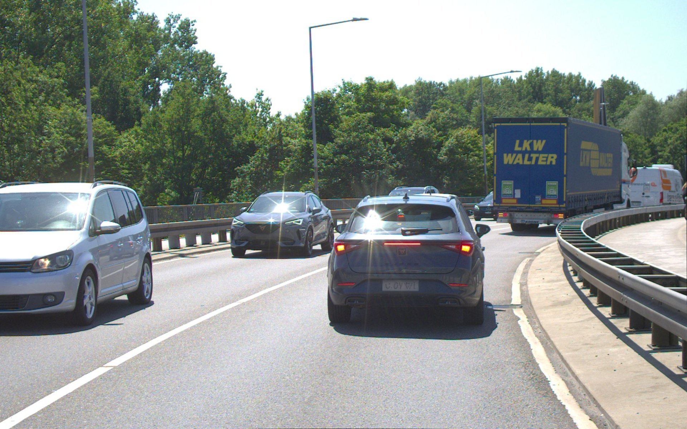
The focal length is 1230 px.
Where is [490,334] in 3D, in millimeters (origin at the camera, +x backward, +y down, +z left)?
(-12957, 1305, -1577)

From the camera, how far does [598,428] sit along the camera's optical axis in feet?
25.2

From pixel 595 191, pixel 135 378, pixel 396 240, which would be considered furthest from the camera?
pixel 595 191

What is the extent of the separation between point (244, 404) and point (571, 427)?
233 centimetres

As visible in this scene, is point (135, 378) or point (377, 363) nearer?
point (135, 378)

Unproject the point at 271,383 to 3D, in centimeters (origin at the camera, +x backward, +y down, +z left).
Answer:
(-960, 135, 54)

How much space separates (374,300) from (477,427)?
461cm

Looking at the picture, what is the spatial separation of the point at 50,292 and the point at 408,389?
5.50 metres

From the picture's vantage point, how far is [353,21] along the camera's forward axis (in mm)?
52729

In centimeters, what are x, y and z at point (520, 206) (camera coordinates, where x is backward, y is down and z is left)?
(-4249, -14, -621)

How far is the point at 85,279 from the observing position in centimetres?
1360

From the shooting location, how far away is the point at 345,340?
1234cm

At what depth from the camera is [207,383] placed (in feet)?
31.7

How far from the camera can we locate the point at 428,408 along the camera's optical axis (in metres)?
8.58

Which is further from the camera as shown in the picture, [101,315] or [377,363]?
[101,315]

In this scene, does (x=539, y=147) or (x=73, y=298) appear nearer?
(x=73, y=298)

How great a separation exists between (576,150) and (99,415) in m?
35.0

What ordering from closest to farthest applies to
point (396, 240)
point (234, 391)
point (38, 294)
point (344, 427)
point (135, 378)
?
1. point (344, 427)
2. point (234, 391)
3. point (135, 378)
4. point (396, 240)
5. point (38, 294)

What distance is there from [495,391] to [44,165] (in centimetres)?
7107

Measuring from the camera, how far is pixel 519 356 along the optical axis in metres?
11.1

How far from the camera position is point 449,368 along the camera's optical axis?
10606mm

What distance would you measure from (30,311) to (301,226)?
14771 mm

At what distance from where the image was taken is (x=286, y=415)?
27.3 ft
